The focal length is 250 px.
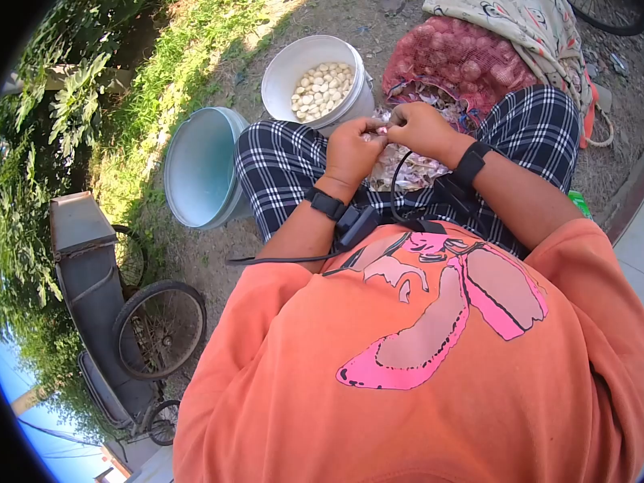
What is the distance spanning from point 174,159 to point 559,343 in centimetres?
81.2

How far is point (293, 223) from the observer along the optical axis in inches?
13.04

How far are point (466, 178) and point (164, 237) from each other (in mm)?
1408

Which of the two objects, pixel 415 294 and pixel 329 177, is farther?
pixel 329 177

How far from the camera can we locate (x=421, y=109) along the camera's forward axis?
27.1 cm

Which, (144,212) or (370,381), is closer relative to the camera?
(370,381)

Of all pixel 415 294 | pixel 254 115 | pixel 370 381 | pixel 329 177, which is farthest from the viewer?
pixel 254 115

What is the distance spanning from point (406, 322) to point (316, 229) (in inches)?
6.70

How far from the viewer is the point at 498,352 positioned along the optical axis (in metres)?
0.115

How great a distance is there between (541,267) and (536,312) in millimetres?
103

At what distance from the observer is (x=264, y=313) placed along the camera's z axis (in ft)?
0.823

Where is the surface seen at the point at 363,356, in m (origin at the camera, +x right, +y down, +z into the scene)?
(0.027, 0.080, 0.158)

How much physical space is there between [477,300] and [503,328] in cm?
3.3

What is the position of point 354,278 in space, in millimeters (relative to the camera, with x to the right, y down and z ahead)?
(31, 36, 235)

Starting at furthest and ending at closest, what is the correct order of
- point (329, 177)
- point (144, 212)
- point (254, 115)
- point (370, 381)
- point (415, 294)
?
point (144, 212)
point (254, 115)
point (329, 177)
point (415, 294)
point (370, 381)

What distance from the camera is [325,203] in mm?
314

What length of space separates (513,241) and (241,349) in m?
0.344

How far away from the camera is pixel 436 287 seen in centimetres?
19.5

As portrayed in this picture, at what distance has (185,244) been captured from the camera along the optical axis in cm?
110.8

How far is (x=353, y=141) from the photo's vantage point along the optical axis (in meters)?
0.306

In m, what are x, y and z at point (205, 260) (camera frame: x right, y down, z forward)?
(-0.541, 0.088, 1.053)

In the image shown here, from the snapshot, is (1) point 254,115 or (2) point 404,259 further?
(1) point 254,115

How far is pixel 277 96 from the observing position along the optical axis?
58.3 centimetres
